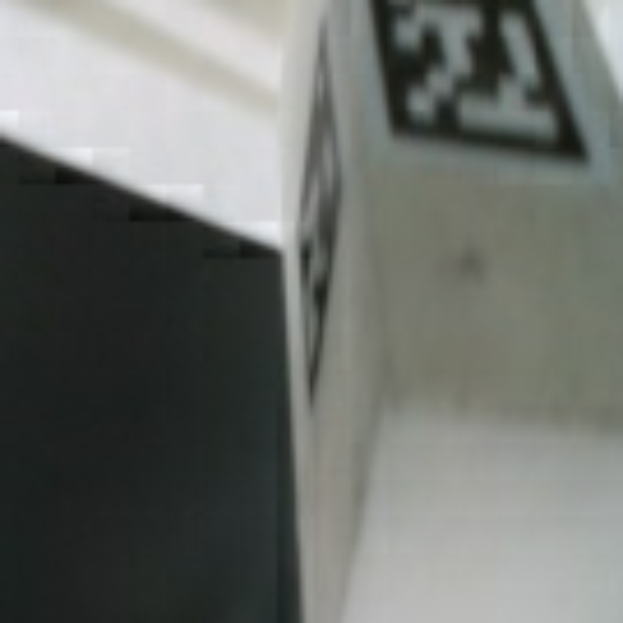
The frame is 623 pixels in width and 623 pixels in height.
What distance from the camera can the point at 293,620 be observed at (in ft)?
0.992

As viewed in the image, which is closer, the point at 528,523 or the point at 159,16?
the point at 528,523

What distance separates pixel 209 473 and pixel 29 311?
2.74 inches

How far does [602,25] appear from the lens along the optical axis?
0.416 ft

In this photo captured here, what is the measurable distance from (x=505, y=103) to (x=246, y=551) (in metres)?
0.216

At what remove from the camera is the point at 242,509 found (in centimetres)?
26.2

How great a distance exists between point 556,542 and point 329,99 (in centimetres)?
3.6

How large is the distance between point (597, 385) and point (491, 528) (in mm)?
10

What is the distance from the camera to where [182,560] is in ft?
0.918

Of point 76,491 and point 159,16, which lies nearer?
point 159,16

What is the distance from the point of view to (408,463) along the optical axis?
0.183ft

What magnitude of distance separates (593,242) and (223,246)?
141 mm

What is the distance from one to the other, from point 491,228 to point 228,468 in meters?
0.193

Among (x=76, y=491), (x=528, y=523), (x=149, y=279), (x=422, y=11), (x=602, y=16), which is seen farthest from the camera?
(x=76, y=491)

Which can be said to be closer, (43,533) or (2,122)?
(2,122)

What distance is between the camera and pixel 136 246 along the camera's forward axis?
19.7cm

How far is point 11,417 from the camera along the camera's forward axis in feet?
0.774

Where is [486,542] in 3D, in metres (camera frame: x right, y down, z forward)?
(0.014, 0.011, 0.060)

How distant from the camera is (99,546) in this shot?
0.904 feet

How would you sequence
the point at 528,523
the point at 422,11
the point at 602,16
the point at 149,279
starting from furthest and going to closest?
the point at 149,279, the point at 602,16, the point at 422,11, the point at 528,523

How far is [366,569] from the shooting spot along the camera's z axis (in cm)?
6.1

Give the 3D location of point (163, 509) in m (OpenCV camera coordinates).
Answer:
(-0.054, 0.041, 0.263)

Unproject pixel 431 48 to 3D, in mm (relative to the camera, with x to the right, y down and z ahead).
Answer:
(12, -15, 76)
